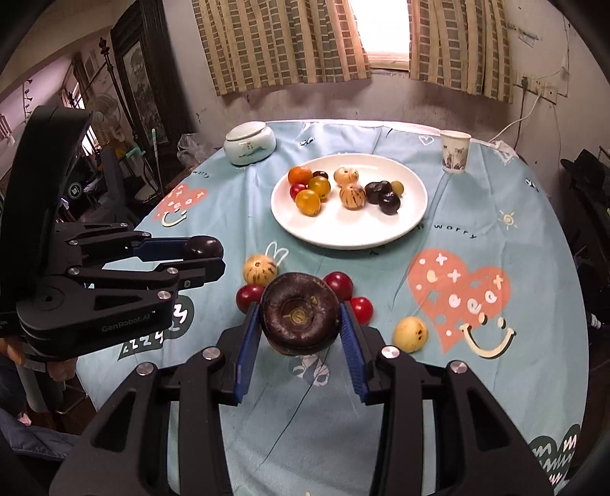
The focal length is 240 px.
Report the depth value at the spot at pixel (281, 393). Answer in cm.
21.0

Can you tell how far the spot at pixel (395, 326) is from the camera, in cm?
23.7

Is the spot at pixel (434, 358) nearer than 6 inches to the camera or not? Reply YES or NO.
NO

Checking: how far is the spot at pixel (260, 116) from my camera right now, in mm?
1237

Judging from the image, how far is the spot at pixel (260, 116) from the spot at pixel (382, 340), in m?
1.451

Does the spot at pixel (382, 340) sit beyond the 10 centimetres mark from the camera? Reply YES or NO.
NO

